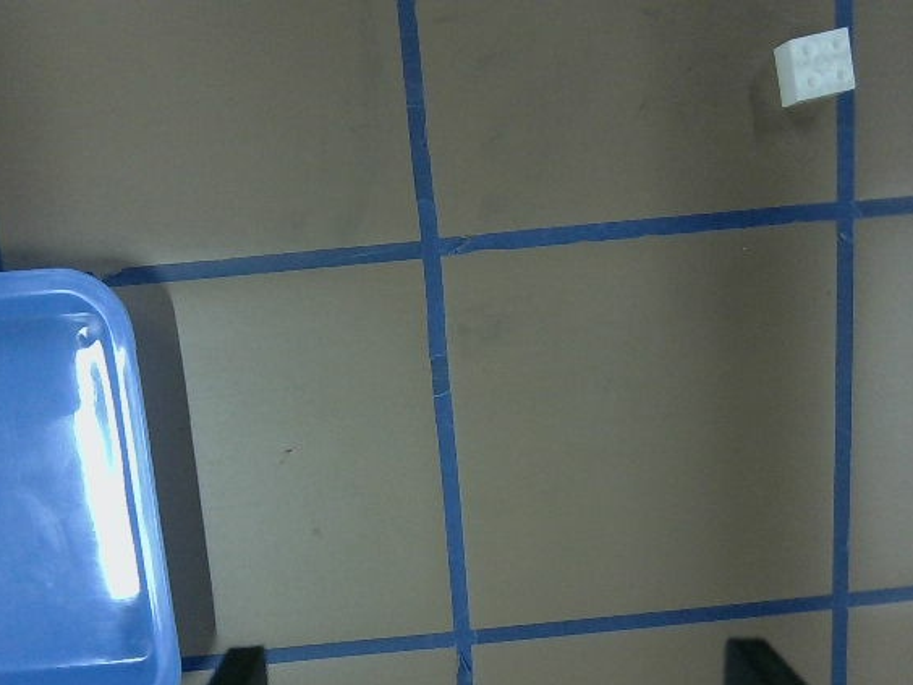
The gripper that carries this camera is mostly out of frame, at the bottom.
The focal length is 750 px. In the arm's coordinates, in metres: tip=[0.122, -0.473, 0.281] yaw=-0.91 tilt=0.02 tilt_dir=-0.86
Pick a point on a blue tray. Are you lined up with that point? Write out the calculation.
Blue tray: at (46, 630)
Where the gripper would land: (447, 433)
Error right in the picture: about -0.248 m
Error up in the picture: about -0.116 m
Picture right, in the arm's axes = (cos(yaw), sin(yaw)) = (cos(-0.91), sin(-0.91)) = (0.614, -0.790)
Picture up, in the arm's axes = (-sin(yaw), cos(yaw)) = (0.790, 0.614)
Move = error right * picture right + error up * picture up = -0.248 * (0.614, -0.790) + (-0.116) * (0.790, 0.614) = (-0.244, 0.125) m
Goal = tip + move = (0.122, -0.473) + (-0.244, 0.125) = (-0.122, -0.348) m
Length of the move = sqrt((-0.244)^2 + 0.125^2) = 0.274 m
Lined up (within 0.02 m)? 0.274 >= 0.02, so no
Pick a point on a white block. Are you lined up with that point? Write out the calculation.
White block: at (815, 63)
Where the gripper would land: (447, 433)
Error right in the picture: about 0.198 m
Error up in the picture: about 0.198 m
Picture right, in the arm's axes = (cos(yaw), sin(yaw)) = (cos(-0.91), sin(-0.91)) = (0.614, -0.790)
Picture up, in the arm's axes = (-sin(yaw), cos(yaw)) = (0.790, 0.614)
Move = error right * picture right + error up * picture up = 0.198 * (0.614, -0.790) + 0.198 * (0.790, 0.614) = (0.278, -0.035) m
Goal = tip + move = (0.122, -0.473) + (0.278, -0.035) = (0.400, -0.508) m
Length of the move = sqrt(0.278^2 + (-0.035)^2) = 0.280 m
Lined up (within 0.02 m)? 0.280 >= 0.02, so no
